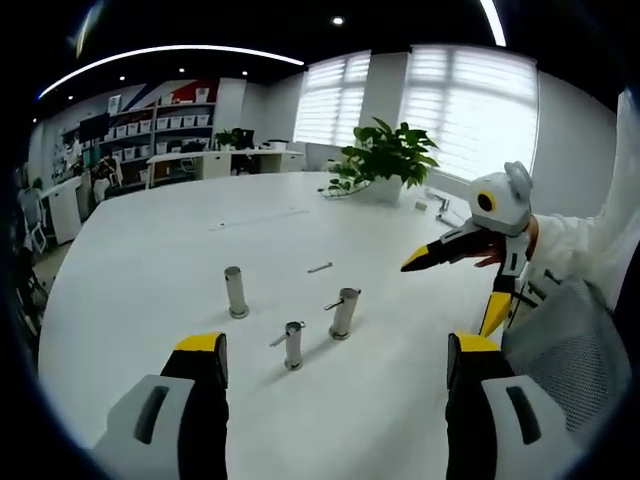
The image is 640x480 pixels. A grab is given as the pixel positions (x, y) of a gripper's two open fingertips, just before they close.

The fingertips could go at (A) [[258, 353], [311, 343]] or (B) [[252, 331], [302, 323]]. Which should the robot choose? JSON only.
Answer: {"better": "A", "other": "misses"}

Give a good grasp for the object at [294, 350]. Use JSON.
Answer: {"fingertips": [[262, 337], [321, 358]]}

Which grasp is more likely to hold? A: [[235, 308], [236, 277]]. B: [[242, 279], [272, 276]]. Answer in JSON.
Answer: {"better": "A", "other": "finger_hits_object"}

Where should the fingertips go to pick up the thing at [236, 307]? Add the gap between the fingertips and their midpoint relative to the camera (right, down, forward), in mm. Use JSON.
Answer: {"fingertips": [[219, 294], [252, 290]], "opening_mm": 41, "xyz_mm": [-115, 58, 227]}

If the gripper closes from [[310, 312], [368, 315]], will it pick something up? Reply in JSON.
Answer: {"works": true}

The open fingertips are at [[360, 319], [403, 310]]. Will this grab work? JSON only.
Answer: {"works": false, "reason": "finger_hits_object"}

